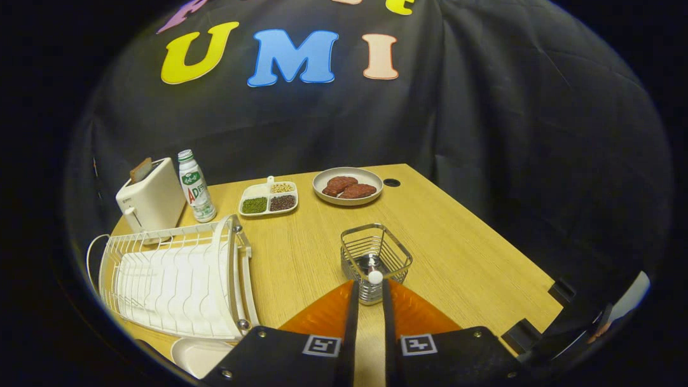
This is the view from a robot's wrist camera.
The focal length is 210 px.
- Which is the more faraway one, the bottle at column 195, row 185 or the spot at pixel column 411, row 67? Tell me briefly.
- the spot at pixel column 411, row 67
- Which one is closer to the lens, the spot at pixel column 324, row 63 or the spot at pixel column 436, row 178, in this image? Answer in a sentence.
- The spot at pixel column 324, row 63 is closer.
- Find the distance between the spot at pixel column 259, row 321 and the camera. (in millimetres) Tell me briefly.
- Maybe 227 millimetres.
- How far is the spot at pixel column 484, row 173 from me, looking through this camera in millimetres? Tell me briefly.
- 778 millimetres.
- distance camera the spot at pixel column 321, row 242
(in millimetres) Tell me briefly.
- Maybe 400 millimetres.
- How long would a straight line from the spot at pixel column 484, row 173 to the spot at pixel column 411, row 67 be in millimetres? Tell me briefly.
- Somewhere around 676 millimetres.
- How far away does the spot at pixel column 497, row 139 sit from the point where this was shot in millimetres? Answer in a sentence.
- It's 684 millimetres away.
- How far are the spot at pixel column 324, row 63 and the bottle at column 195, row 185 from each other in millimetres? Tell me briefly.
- About 715 millimetres apart.
